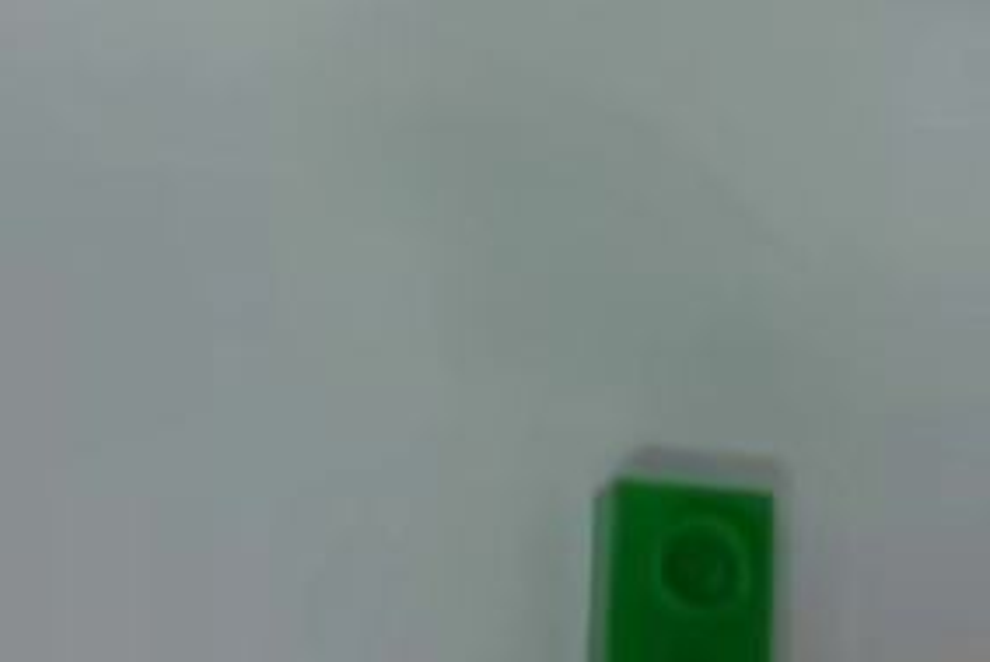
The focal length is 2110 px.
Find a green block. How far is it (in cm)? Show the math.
Pixel: (687, 656)
Endpoints: (589, 643), (774, 648)
Size in the image = sqrt((774 - 589)^2 + (648 - 643)^2) = 185 px
True size: about 1.7 cm
Depth = focal length * true size / size in the image = 2110 * 1.7 / 185 = 19.4 cm
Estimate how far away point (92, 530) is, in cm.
20.1
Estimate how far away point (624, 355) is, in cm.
20.9
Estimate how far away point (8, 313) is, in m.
0.206
